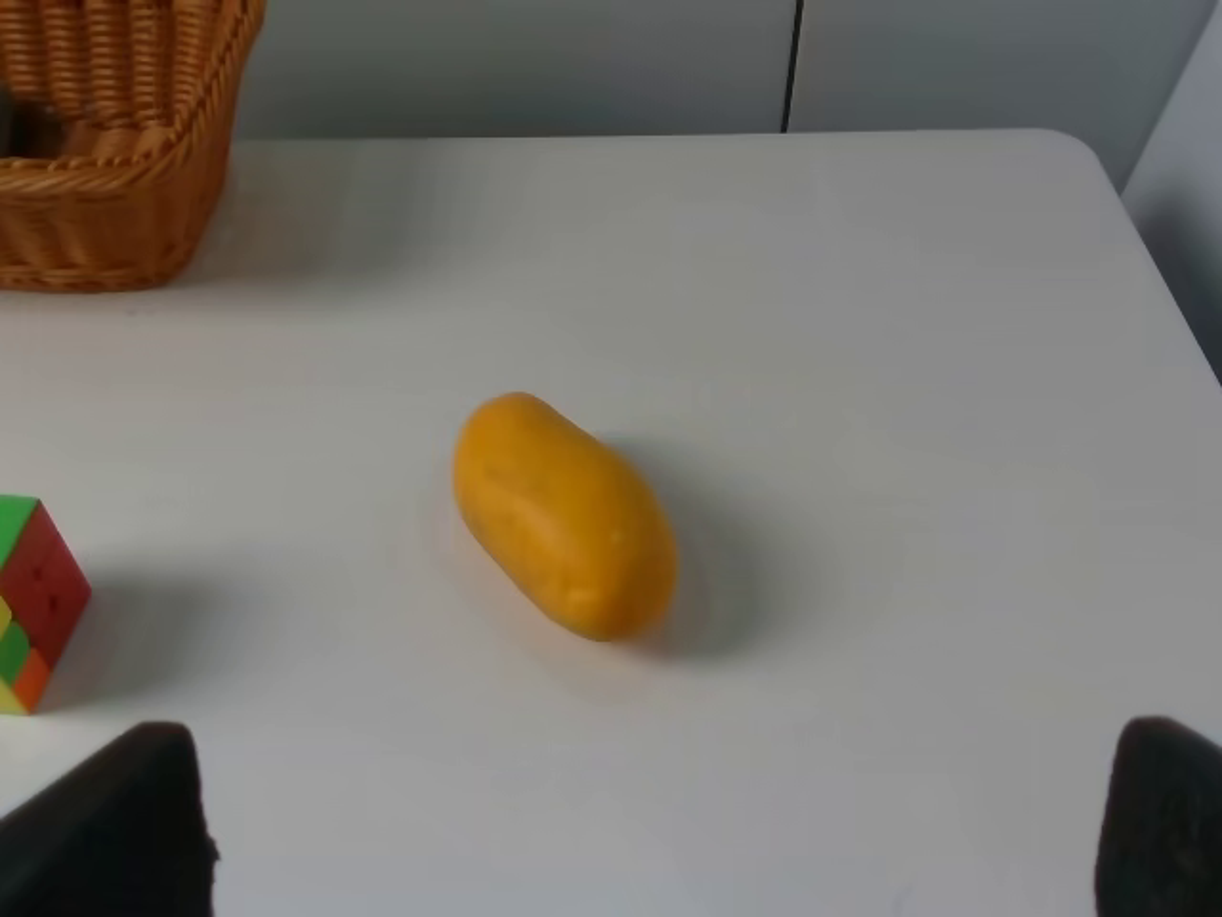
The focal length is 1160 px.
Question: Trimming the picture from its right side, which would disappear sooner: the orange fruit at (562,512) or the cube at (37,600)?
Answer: the orange fruit

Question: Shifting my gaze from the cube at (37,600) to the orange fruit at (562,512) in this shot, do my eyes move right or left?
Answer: right

